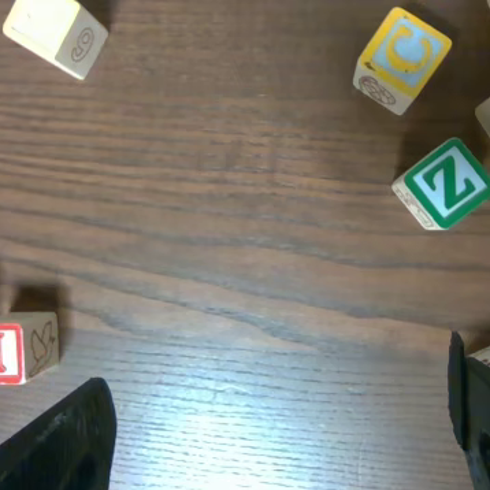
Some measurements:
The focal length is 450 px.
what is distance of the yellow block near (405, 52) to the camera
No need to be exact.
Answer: 7 inches
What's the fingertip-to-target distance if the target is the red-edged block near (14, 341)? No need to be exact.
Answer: 7 inches
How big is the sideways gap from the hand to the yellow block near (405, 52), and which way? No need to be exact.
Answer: right by 2 inches
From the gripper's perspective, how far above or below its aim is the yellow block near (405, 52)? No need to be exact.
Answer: up by 3 inches
